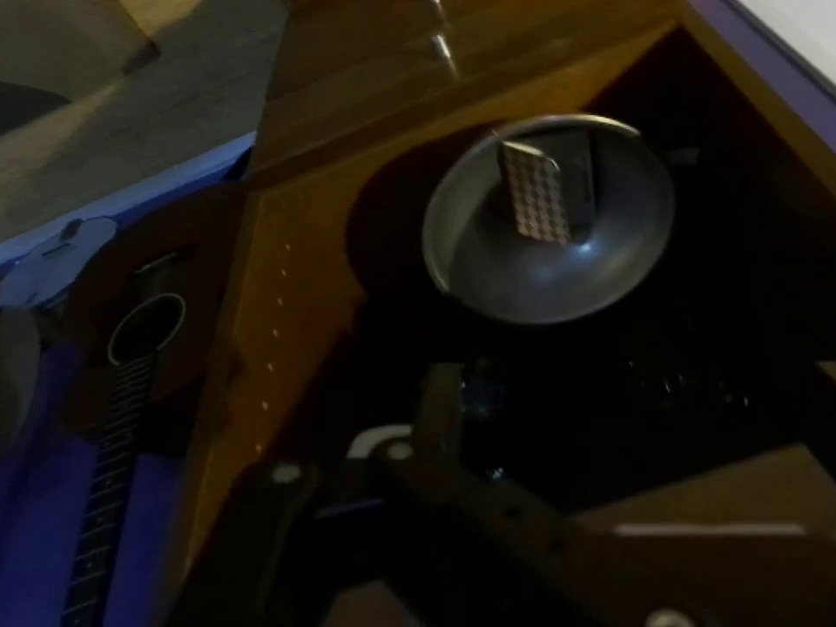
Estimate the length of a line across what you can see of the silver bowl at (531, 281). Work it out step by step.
Physical size ≈ 19.1 cm
Edge pixels: (424, 219), (672, 219)
Size in pixels = 672 - 424 = 248 px
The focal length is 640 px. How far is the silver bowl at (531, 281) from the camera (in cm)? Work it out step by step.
Depth = focal length × physical size / size in pixels = 640 × 19.1 / 248 = 49.3 cm
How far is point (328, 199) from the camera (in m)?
0.513
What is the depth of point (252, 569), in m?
0.086
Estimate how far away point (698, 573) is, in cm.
8.8
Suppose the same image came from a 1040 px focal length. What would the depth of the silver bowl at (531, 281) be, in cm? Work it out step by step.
Depth = focal length × physical size / size in pixels = 1040 × 19.1 / 248 = 80.1 cm
